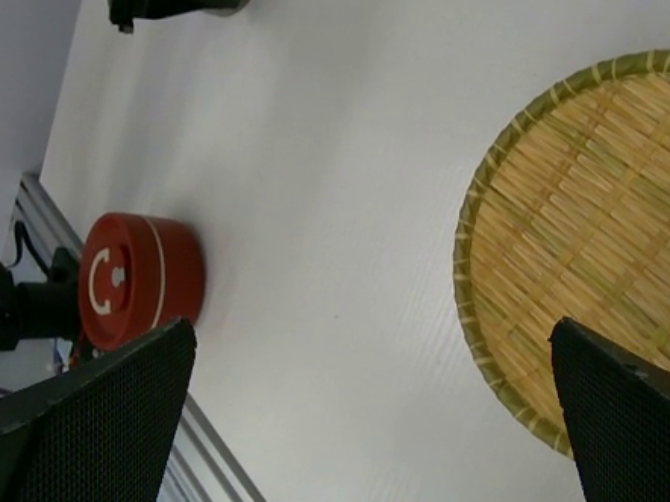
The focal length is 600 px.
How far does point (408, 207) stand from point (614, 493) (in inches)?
10.17

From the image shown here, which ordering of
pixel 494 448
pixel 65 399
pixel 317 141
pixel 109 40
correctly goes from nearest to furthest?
1. pixel 65 399
2. pixel 494 448
3. pixel 317 141
4. pixel 109 40

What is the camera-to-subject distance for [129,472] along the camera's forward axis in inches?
4.52

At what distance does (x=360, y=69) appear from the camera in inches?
15.41

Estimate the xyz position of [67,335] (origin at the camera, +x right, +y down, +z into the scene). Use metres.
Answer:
(-0.290, 0.092, 0.670)

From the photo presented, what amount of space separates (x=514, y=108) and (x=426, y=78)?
0.218 feet

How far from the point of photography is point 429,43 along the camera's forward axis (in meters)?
0.348

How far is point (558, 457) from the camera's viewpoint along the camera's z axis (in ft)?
0.907

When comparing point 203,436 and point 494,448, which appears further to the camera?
point 203,436

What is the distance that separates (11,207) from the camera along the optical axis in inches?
35.69

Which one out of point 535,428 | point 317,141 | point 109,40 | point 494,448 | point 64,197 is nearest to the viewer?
point 535,428

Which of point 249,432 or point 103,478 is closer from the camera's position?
point 103,478

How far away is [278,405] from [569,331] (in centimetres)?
33.1

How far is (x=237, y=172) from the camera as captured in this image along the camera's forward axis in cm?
49.1

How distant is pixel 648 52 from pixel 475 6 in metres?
0.117

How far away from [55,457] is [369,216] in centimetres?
30.1

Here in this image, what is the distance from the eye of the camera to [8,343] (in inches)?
24.53

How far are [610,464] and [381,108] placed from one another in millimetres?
298

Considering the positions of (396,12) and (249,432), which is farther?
(249,432)

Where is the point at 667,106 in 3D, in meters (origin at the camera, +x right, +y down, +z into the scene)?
(0.138, -0.060, 0.234)

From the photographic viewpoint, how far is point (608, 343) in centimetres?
12.1

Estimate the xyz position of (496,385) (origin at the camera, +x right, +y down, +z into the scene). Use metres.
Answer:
(0.078, 0.065, 0.282)

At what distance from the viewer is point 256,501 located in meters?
0.449
